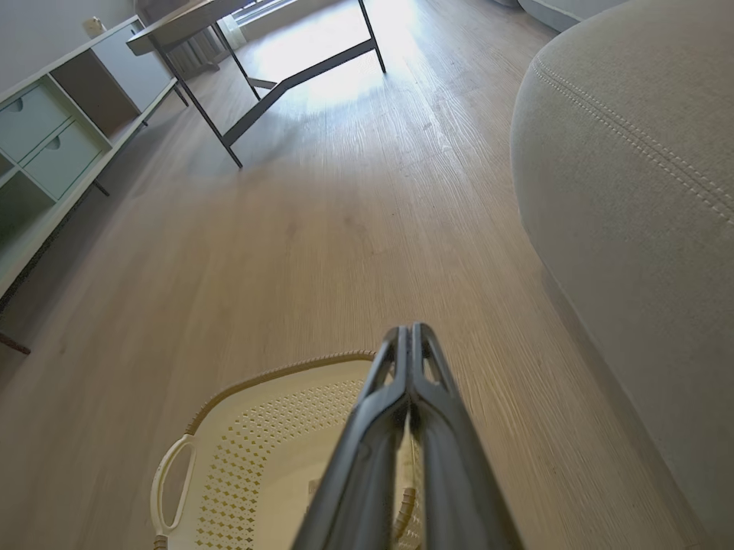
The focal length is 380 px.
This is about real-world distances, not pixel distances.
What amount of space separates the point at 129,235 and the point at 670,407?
1605mm

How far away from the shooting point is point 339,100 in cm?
148.8

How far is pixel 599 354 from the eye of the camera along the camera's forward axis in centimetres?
48.2

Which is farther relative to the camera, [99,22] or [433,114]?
[99,22]

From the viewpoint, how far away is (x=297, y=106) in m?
1.62

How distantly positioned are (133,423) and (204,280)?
0.37 meters

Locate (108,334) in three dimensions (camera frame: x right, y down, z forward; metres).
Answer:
(-0.669, 0.157, 1.041)

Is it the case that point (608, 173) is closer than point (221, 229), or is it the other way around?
point (608, 173)

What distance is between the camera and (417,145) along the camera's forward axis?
103.4 cm

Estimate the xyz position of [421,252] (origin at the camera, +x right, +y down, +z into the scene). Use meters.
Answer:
(0.111, -0.045, 0.755)

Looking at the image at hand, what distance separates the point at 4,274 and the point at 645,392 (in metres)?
1.54

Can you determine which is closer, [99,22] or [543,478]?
[543,478]

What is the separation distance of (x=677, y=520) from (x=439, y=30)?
1814mm

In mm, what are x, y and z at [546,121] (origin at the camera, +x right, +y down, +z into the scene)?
(176, -152, 354)

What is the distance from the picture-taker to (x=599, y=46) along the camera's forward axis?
0.31 m

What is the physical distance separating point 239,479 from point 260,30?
10.796 ft

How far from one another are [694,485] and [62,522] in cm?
94.4

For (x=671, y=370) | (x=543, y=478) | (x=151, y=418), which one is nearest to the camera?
(x=671, y=370)

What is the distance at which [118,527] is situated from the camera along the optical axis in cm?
63.2

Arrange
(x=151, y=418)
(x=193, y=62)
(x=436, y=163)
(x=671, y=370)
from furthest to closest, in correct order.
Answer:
(x=193, y=62) → (x=436, y=163) → (x=151, y=418) → (x=671, y=370)

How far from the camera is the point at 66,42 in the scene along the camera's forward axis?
1930 millimetres

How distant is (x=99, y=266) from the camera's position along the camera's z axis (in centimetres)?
135.0

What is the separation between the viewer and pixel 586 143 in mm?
296
